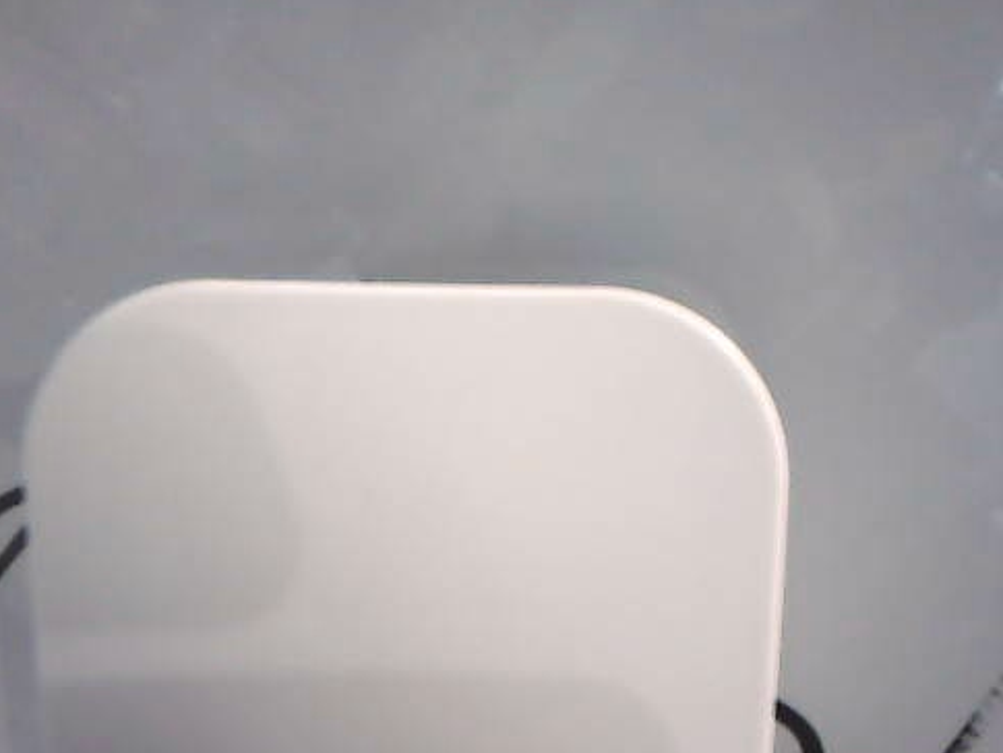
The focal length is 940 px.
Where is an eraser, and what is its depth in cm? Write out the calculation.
Pixel: (408, 619)
Edges: (36, 624), (780, 624)
Apparent size = 780 - 36 = 744 px
Physical size: about 6.8 cm
Distance = focal length * physical size / apparent size = 940 * 6.8 / 744 = 8.6 cm
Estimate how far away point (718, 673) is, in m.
0.087
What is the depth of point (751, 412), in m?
0.084
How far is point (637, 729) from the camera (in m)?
0.088
